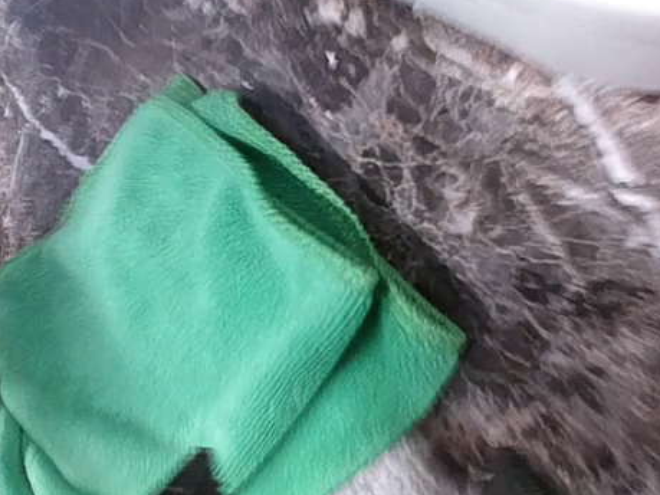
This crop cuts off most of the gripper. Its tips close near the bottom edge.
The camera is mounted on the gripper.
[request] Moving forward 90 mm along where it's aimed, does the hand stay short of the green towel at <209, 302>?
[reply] No
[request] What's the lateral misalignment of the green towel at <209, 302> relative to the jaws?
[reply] 1.8 in left
